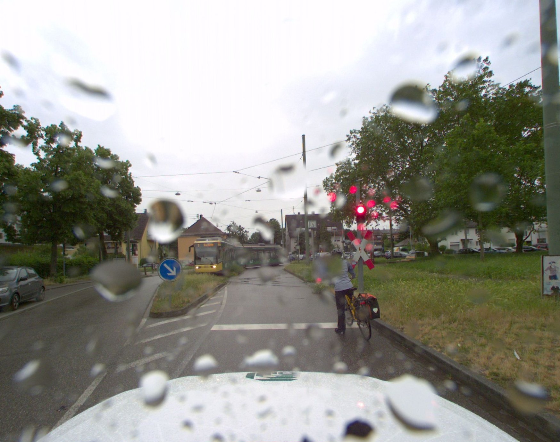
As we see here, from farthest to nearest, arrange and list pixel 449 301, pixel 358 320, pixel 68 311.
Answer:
pixel 68 311 > pixel 449 301 > pixel 358 320

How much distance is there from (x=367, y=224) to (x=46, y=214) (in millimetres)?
32800

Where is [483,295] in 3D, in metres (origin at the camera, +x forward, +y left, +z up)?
(6.92, -4.46, -1.65)

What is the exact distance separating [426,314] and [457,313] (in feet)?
1.86

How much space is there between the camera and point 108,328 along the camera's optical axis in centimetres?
705

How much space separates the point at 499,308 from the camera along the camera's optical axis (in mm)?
6251

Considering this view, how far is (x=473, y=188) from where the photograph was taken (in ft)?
70.9

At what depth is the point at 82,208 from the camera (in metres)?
21.6

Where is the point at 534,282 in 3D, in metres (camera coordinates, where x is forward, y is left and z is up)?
(8.12, -6.47, -1.58)

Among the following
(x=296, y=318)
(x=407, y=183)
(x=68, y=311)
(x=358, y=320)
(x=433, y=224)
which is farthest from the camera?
(x=407, y=183)

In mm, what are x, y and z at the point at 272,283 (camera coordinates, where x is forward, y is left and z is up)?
(16717, 437, -3412)

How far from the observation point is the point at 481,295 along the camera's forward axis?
668 cm

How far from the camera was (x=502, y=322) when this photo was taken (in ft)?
18.5

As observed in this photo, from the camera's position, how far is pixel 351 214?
3791cm

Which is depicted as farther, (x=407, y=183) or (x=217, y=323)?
(x=407, y=183)

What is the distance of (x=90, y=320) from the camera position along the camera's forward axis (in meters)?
7.74

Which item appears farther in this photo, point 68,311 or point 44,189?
point 44,189

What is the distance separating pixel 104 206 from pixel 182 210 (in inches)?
708

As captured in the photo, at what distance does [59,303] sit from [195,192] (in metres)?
8.04

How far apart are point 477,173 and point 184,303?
66.8 ft

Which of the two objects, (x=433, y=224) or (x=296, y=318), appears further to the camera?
(x=433, y=224)

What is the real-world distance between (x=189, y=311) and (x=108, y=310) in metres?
2.08

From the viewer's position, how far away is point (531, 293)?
6985 mm
